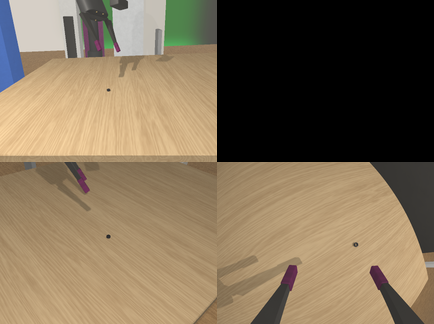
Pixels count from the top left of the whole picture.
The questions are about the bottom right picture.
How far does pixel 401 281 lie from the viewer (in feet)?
0.89

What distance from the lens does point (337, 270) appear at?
23.3 centimetres

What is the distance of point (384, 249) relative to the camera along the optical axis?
269 millimetres

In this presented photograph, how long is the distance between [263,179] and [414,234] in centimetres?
52.4

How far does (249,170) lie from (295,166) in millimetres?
147

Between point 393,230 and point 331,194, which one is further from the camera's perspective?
point 393,230

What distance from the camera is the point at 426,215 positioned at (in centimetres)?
39.3

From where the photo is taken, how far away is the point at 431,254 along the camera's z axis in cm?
125.0

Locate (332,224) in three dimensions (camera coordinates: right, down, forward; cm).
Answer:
(1.6, -4.3, 24.5)

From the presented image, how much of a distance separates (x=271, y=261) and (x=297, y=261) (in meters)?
0.06

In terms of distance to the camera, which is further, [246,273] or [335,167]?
[335,167]

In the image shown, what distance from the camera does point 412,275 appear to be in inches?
11.32

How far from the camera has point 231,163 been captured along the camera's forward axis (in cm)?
20.3

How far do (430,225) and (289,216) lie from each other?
68.4cm

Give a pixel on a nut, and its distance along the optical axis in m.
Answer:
(357, 244), 0.249 m

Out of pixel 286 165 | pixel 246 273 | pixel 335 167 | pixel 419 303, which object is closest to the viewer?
pixel 246 273

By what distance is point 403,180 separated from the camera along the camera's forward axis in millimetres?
421

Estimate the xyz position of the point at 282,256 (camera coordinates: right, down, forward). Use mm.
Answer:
(-89, 27, 212)
